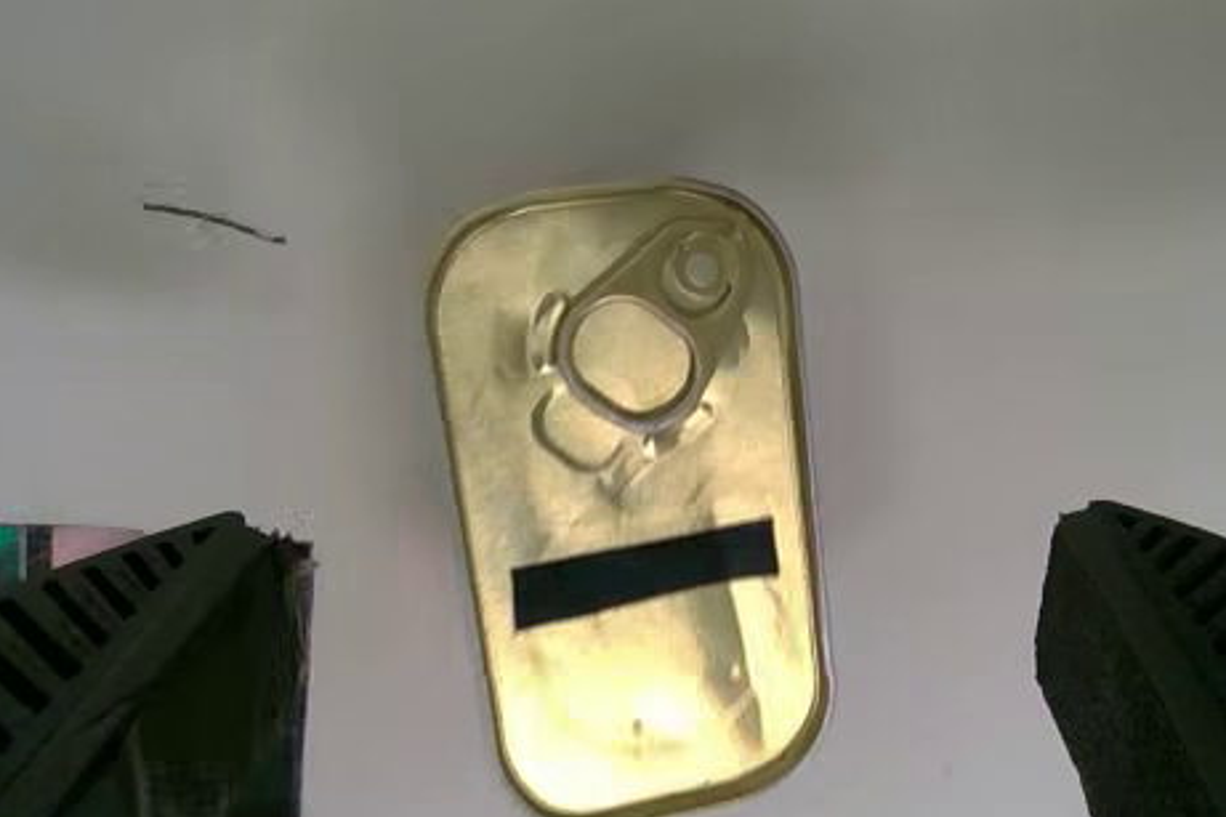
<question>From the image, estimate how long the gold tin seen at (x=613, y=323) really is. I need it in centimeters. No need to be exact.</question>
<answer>It measures roughly 9 centimeters.</answer>
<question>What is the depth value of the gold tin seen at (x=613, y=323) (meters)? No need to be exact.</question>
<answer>About 0.14 meters.</answer>
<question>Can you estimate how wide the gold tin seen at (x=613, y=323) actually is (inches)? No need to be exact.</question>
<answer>Around 2 inches across.</answer>
